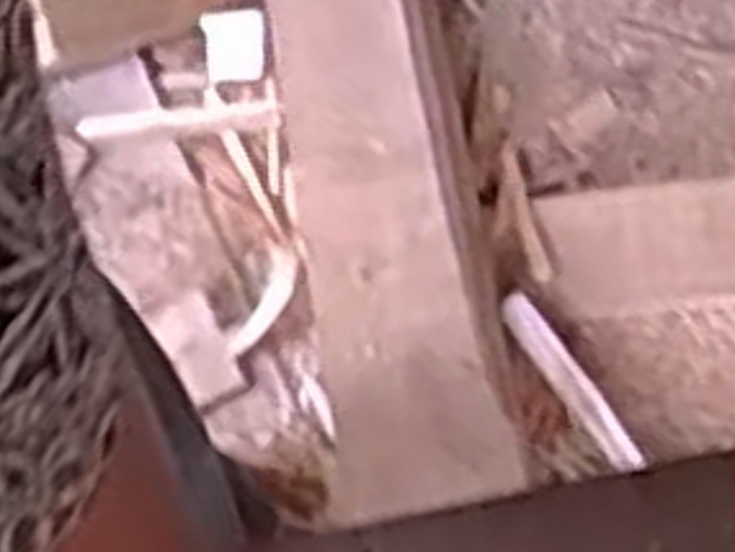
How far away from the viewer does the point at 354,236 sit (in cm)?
123.5

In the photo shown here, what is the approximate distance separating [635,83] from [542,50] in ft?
0.258

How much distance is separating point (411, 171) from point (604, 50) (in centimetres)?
22.2

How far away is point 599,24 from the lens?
137.3cm

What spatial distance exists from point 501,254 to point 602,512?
775 mm

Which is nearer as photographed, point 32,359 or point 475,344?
point 32,359

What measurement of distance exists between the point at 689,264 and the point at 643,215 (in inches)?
2.09

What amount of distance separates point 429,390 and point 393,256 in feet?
0.322

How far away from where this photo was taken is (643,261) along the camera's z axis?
126.8 cm

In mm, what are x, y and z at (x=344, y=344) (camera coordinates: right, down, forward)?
(-16, 49, 1242)

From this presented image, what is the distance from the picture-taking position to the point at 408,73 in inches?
52.54

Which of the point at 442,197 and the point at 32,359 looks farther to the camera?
the point at 442,197

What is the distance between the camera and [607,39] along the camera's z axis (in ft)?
4.464

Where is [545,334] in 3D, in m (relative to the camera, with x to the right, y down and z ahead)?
(0.128, 0.042, 1.241)

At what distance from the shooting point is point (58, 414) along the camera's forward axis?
22.7 centimetres

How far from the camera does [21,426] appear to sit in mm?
224

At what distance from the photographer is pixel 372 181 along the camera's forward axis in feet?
4.043

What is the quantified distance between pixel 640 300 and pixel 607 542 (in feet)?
2.550

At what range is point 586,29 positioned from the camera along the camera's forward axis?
1.368m

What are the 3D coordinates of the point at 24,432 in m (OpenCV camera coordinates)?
(-0.043, 0.020, 0.224)
